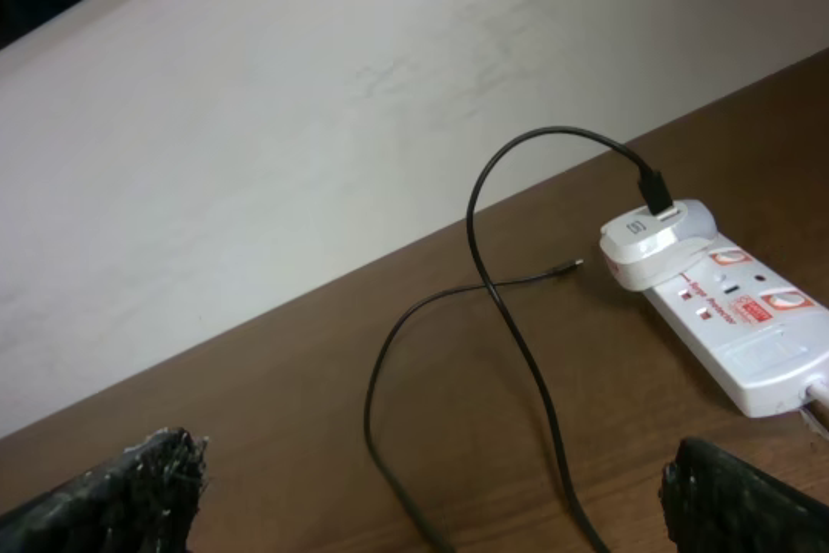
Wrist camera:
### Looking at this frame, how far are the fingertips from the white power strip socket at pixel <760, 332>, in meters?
~0.241 meters

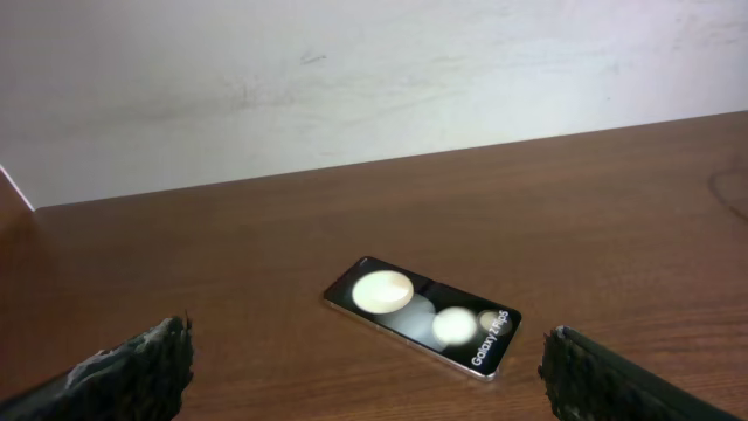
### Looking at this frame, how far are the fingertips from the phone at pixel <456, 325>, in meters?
~0.227 meters

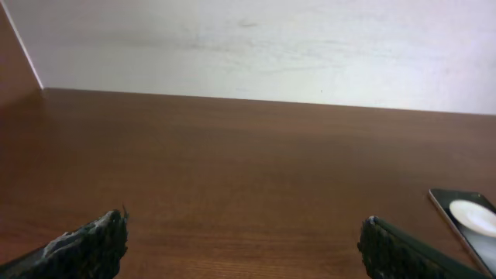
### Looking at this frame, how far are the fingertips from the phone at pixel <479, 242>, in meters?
~0.334 meters

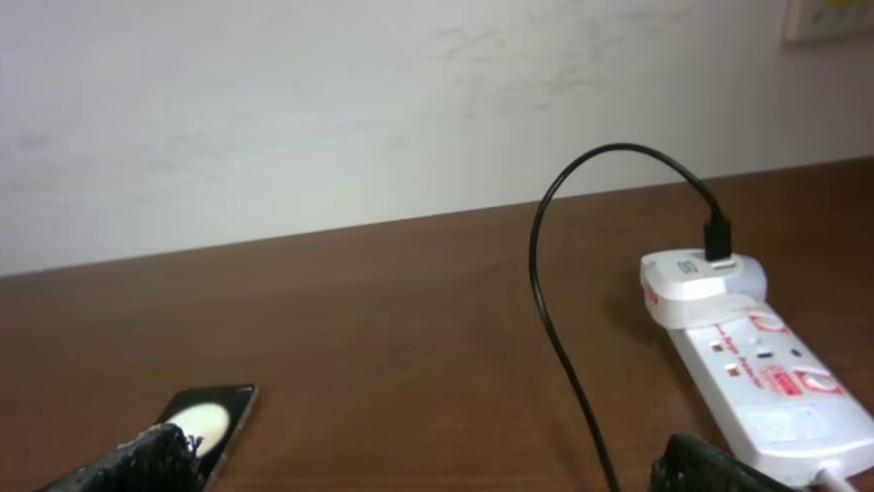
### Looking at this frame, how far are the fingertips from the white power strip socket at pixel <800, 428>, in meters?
~0.248 meters

